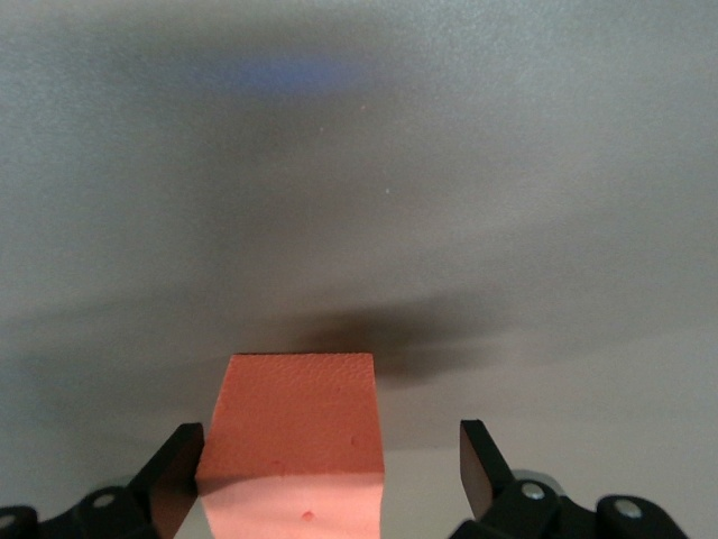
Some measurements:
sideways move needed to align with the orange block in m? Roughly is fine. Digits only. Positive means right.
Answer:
-0.01
